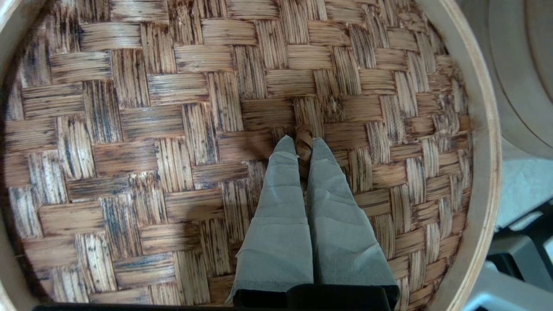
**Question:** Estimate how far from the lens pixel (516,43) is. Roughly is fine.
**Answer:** 25 centimeters

